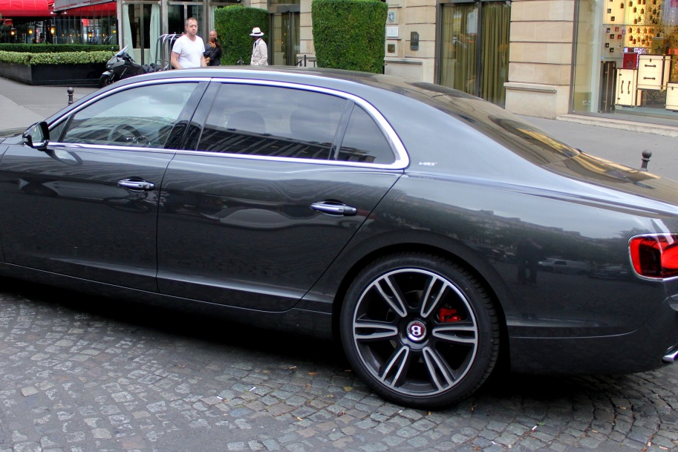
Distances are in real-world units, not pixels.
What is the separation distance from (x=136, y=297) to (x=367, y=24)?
14.2 meters

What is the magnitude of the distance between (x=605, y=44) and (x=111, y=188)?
41.3 ft

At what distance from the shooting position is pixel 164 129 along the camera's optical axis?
445cm

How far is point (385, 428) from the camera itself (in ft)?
12.0

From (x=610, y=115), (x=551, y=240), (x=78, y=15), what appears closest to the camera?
(x=551, y=240)

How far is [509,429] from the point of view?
3710 mm

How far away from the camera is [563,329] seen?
139 inches

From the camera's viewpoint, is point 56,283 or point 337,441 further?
point 56,283

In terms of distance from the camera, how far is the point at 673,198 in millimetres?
3762

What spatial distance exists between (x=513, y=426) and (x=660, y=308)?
833 mm

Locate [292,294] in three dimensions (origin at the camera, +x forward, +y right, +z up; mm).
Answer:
(4002, -227, -334)

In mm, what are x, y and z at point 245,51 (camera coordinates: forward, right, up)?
(23364, -2720, 5077)

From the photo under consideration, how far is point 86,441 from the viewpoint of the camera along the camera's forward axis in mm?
3375

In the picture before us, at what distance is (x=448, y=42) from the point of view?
18.4 meters

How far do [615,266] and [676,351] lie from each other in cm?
49

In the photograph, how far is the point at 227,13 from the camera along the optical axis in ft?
75.6

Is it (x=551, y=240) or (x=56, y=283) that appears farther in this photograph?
(x=56, y=283)

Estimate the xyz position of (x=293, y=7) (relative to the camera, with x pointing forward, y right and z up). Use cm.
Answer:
(2432, -137, 663)

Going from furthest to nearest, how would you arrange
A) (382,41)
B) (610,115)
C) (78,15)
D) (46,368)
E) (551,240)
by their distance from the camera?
(78,15) > (382,41) > (610,115) > (46,368) > (551,240)

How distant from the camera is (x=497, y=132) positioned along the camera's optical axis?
13.1 feet

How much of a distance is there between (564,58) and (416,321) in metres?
12.6

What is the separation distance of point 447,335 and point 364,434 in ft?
1.88

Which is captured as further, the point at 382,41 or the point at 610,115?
the point at 382,41
